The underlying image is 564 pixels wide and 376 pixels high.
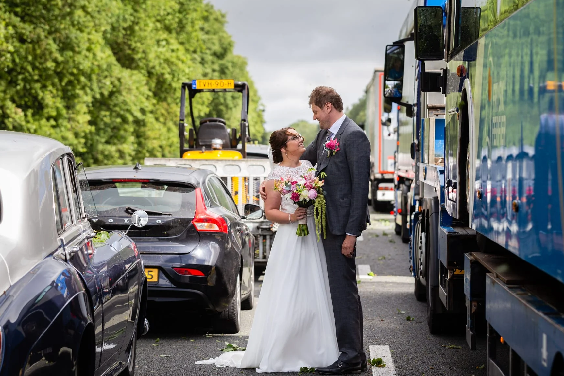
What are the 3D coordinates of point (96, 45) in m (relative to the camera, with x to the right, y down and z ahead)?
(-6.80, -5.20, 33.31)

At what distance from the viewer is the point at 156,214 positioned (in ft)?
27.7

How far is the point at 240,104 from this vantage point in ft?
226

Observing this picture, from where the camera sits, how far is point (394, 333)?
28.6ft

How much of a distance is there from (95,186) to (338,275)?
286 cm

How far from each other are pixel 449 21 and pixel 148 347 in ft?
12.8

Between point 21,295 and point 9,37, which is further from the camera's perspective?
point 9,37

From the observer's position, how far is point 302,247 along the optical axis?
23.6 ft

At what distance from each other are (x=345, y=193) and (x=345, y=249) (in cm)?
43

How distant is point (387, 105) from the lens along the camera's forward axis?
1686 centimetres

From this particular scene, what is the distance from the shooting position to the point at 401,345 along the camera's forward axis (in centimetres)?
810

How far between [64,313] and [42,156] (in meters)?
1.01

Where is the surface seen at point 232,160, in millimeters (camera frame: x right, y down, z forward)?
(-837, -466, 15365)

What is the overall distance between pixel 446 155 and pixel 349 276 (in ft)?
4.37

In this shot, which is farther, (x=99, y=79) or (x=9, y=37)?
(x=99, y=79)

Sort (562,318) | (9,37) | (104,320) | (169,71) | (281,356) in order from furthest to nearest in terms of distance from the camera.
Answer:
1. (169,71)
2. (9,37)
3. (281,356)
4. (104,320)
5. (562,318)

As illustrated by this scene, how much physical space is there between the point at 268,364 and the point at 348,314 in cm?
72

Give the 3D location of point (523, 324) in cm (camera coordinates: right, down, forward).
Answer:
(107, 60, 397)

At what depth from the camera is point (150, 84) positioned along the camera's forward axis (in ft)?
155

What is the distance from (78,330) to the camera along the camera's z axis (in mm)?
4323

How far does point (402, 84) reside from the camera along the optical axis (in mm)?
12785

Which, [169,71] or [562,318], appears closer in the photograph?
[562,318]

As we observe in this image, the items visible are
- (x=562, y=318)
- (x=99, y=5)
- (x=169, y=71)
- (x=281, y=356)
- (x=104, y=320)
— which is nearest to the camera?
(x=562, y=318)
